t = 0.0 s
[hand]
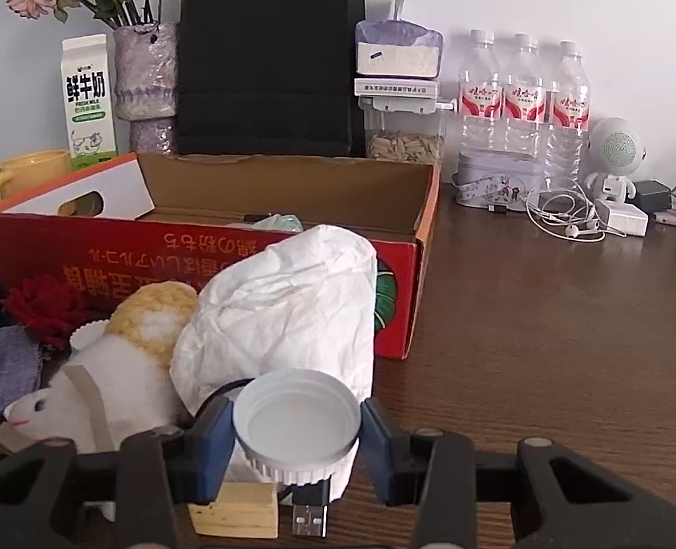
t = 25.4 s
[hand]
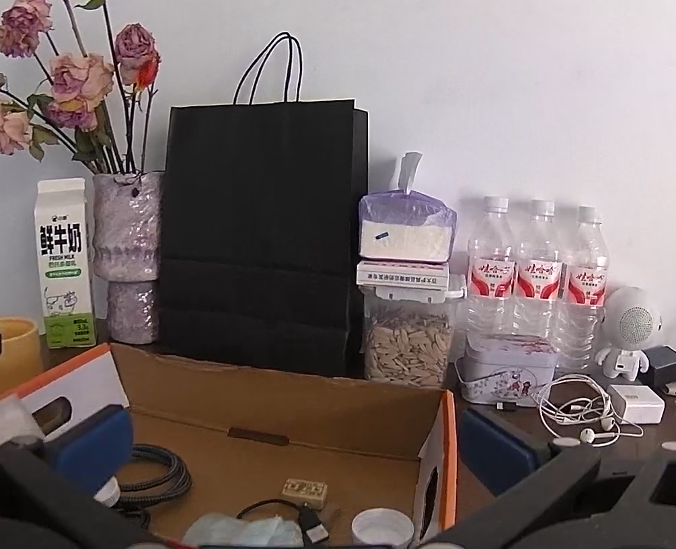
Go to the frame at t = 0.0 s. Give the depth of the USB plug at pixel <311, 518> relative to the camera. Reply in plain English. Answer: From the lens, the USB plug at pixel <311, 518> is about 16.6 cm away.
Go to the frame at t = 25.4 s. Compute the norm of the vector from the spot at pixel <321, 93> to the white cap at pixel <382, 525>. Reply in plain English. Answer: Straight-line distance, the spot at pixel <321, 93> to the white cap at pixel <382, 525>: 54.1 cm.
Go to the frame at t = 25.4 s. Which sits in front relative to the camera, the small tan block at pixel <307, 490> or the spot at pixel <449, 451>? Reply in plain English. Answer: Out of the small tan block at pixel <307, 490> and the spot at pixel <449, 451>, closest to the camera is the spot at pixel <449, 451>.
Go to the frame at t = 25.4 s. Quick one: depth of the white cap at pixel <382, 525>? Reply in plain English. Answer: The white cap at pixel <382, 525> lies at roughly 30.3 cm from the camera.
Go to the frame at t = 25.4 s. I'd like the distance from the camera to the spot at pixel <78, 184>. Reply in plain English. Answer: Measured from the camera, the spot at pixel <78, 184> is 61.9 cm away.
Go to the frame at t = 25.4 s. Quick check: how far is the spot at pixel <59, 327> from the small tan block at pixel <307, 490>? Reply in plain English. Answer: Measured point to point, the spot at pixel <59, 327> and the small tan block at pixel <307, 490> are 45.5 cm apart.
